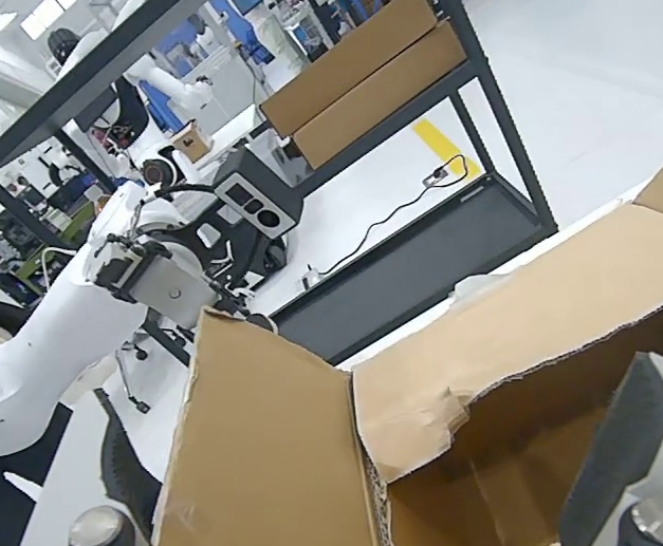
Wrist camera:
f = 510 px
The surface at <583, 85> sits 203.3 centimeters from the camera.
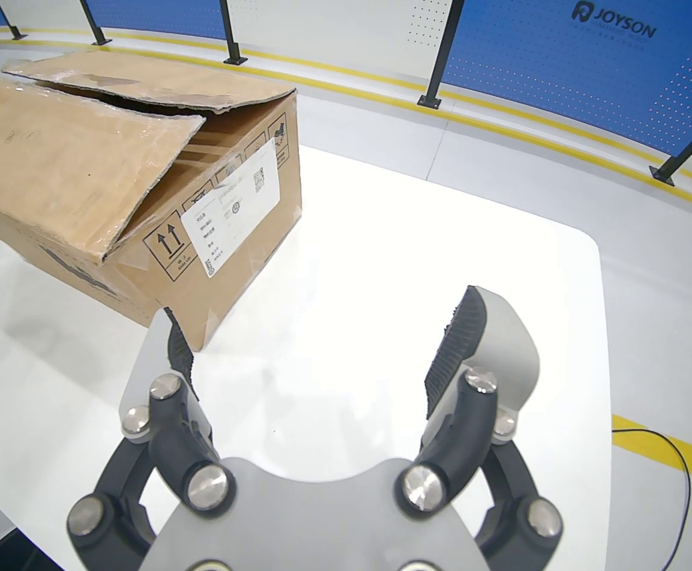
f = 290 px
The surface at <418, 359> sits 31.2 centimeters from the camera.
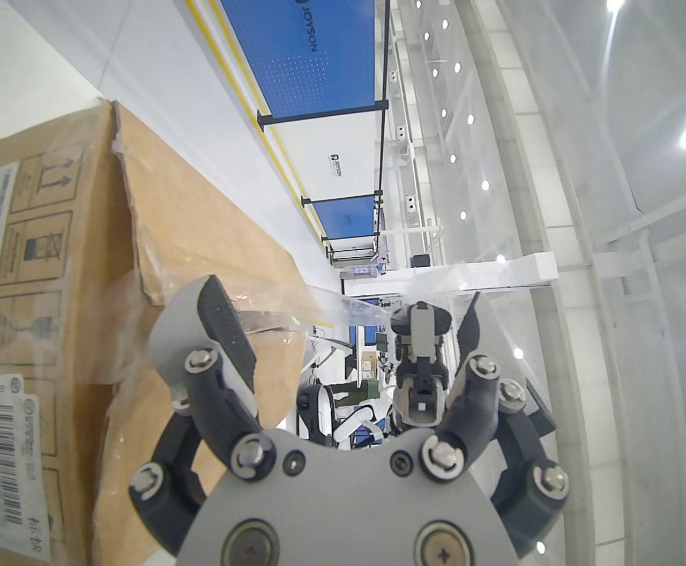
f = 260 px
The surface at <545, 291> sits 594.8 centimeters from the camera.
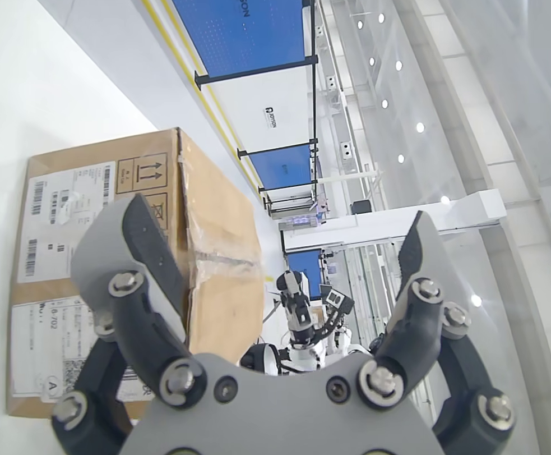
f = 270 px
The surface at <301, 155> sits 389.3 centimeters from the camera.
